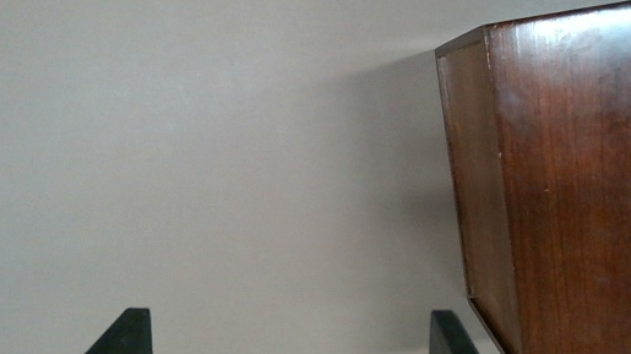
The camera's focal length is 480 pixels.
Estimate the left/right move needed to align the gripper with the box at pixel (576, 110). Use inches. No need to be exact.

right 9

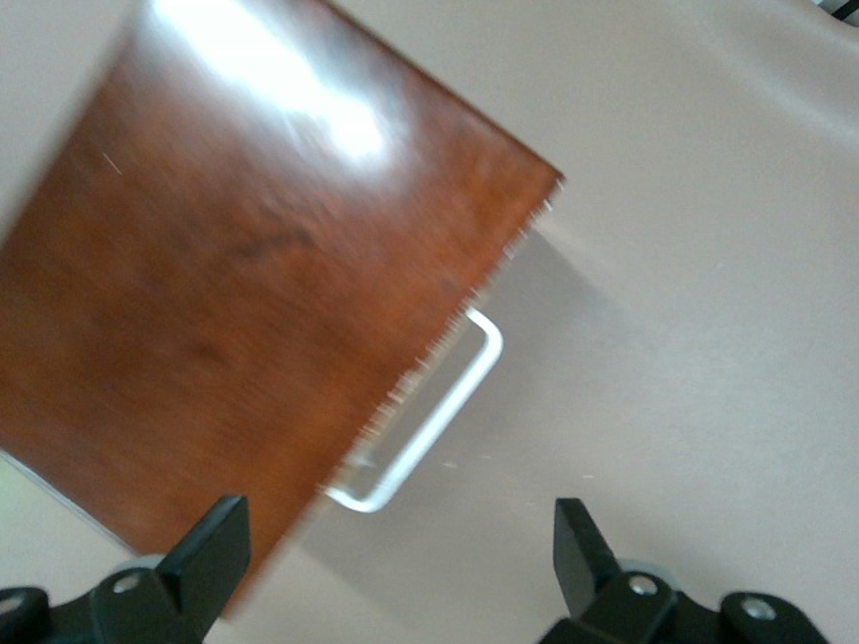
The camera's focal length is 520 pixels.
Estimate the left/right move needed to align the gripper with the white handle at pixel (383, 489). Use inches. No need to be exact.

left 1

